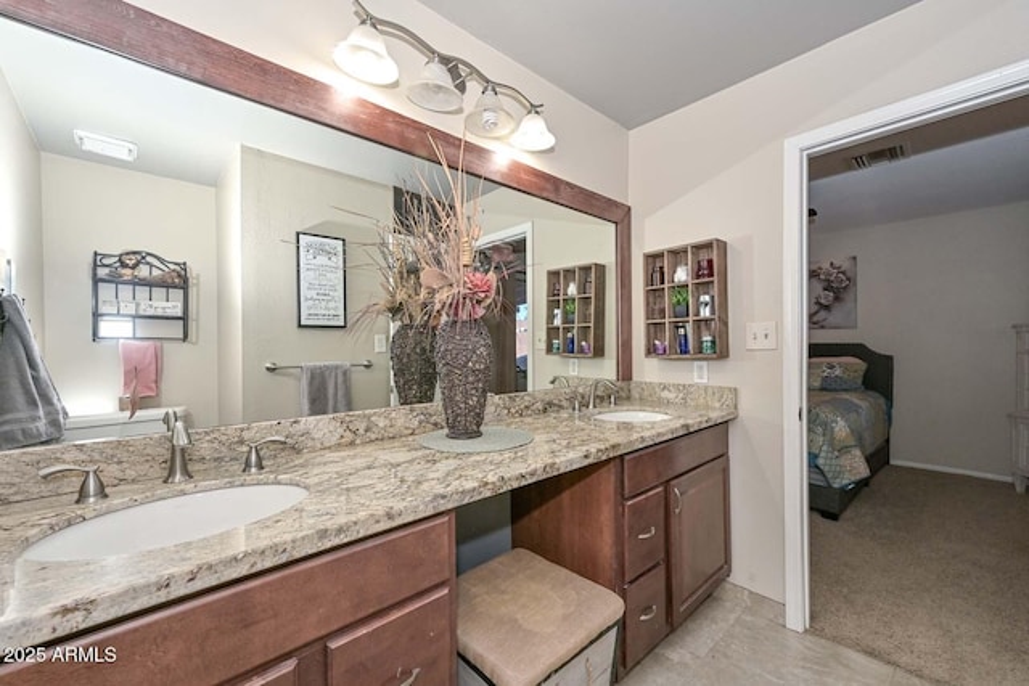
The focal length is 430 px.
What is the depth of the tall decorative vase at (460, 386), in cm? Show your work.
Endpoints: (463, 320), (463, 439)
Physical span ≈ 37.7 cm
Span in pixels = 439 - 320 = 119 px
Depth = focal length × physical span / span in pixels = 430 × 37.7 / 119 = 136.2 cm
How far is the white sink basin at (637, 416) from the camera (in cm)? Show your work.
Endpoints: (593, 416), (671, 416)
Physical span ≈ 36.5 cm
Span in pixels = 671 - 593 = 78 px
Depth = focal length × physical span / span in pixels = 430 × 36.5 / 78 = 201.2 cm
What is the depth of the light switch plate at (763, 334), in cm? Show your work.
Endpoints: (746, 335), (777, 335)
Physical span ≈ 13.9 cm
Span in pixels = 777 - 746 = 31 px
Depth = focal length × physical span / span in pixels = 430 × 13.9 / 31 = 192.8 cm
